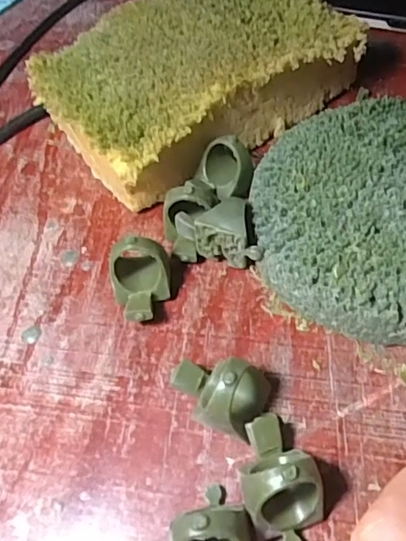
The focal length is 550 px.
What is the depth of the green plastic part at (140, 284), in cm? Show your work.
Edges: (140, 236), (140, 323)
Physical size ≈ 3.1 cm
Apparent size = 323 - 236 = 87 px
Depth = focal length × physical size / apparent size = 550 × 3.1 / 87 = 19.6 cm
